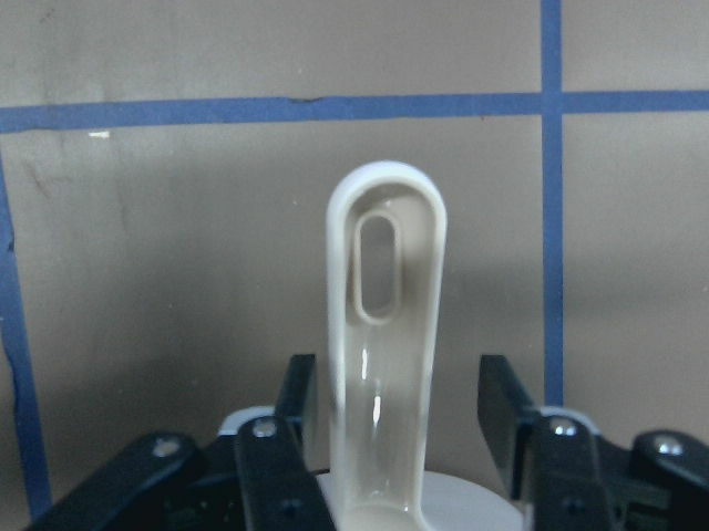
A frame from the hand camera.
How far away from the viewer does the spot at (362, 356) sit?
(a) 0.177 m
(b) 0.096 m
(a)
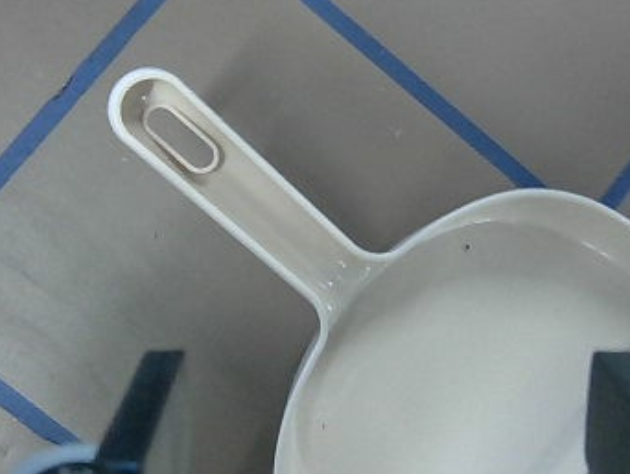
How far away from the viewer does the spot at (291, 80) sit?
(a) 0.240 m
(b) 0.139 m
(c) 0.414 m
(c)
